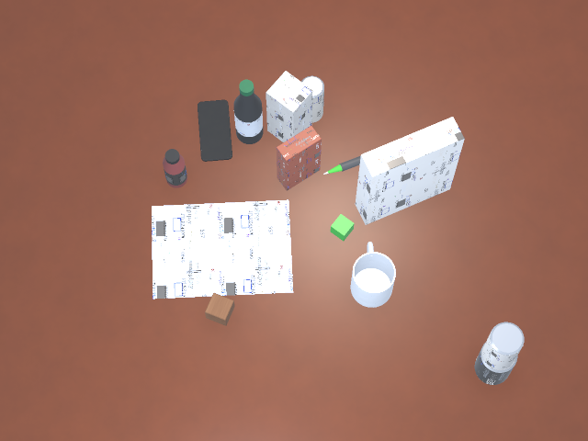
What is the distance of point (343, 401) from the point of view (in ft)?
9.486

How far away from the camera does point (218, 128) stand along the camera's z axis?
10.158ft

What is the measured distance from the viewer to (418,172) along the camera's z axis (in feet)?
9.387

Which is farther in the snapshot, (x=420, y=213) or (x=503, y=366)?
(x=420, y=213)

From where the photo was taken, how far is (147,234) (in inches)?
118.82

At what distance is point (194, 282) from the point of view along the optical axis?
2.980 meters

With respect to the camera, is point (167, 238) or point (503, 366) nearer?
point (503, 366)

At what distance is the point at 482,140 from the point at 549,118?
16.0 centimetres

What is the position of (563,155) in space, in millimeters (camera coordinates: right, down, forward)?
(591, -142, 3083)

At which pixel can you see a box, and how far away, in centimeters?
(288,107), 290.7 centimeters

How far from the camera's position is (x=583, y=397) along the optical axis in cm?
289.5

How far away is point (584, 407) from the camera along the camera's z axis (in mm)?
2888

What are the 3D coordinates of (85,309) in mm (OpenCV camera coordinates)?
(-438, 187, 2960)

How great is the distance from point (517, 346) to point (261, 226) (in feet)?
2.104

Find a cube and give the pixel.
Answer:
[220,309]

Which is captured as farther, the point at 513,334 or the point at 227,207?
the point at 227,207

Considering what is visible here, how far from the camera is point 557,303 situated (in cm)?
296.5

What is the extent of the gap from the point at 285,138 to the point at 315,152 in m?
0.125

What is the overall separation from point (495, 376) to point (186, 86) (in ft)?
3.090
